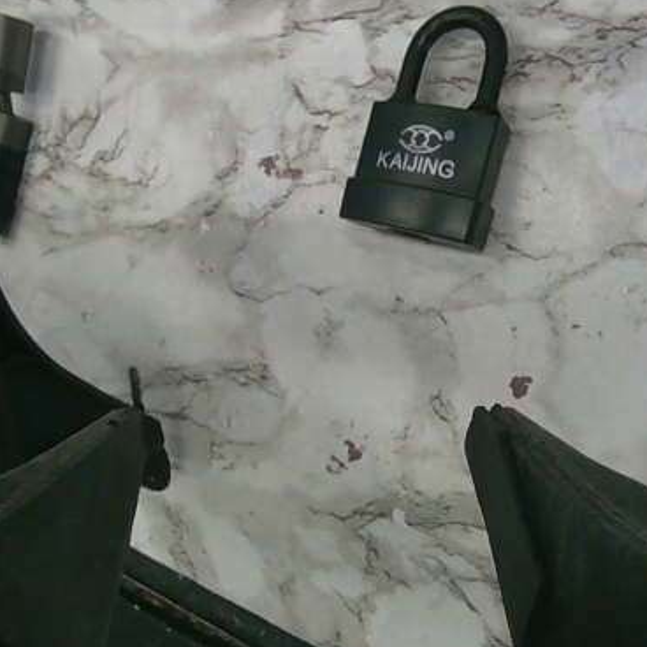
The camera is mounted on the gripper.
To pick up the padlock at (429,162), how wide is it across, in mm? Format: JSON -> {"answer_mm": 53}
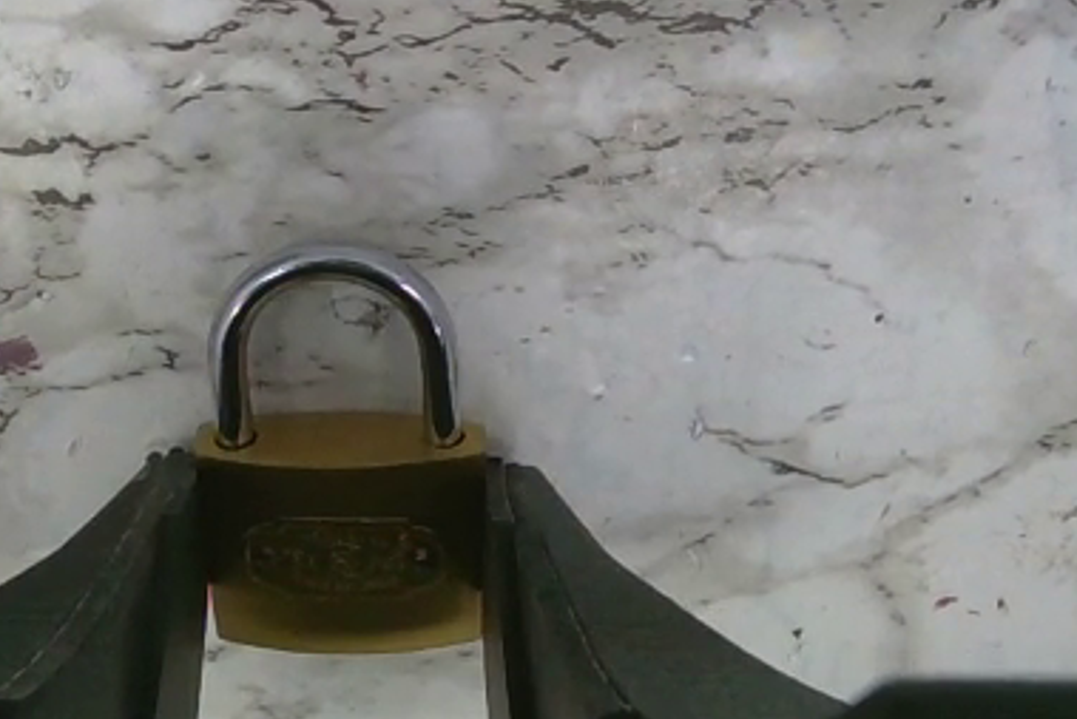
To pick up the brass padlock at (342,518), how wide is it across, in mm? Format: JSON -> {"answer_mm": 37}
